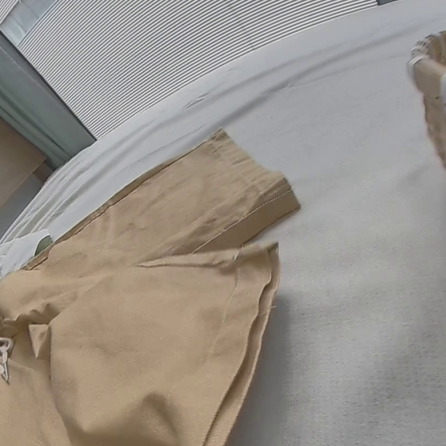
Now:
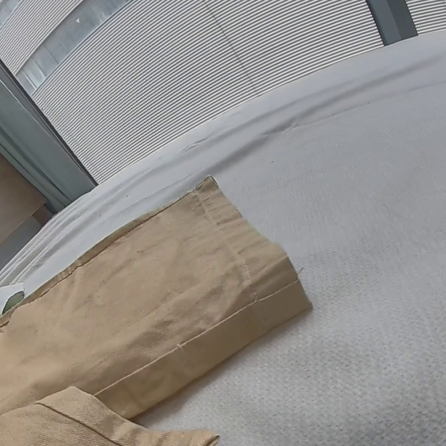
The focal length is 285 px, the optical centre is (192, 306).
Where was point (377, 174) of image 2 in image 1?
[348, 128]
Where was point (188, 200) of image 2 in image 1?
[205, 147]
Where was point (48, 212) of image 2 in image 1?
[48, 168]
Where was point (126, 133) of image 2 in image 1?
[123, 87]
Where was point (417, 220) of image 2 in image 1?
[367, 157]
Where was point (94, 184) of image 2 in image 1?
[93, 138]
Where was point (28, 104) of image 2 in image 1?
[23, 63]
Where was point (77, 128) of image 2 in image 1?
[73, 84]
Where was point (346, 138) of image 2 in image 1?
[330, 99]
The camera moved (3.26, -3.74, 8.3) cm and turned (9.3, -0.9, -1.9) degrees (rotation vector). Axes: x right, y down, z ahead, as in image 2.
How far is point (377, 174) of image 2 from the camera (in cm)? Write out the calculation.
Match in image 1: (348, 128)
Lens distortion: too large to triangulate
Estimated depth ≈ 15.4 cm
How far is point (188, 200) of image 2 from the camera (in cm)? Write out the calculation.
Match in image 1: (205, 147)
Lens distortion: too large to triangulate
Estimated depth ≈ 28.4 cm
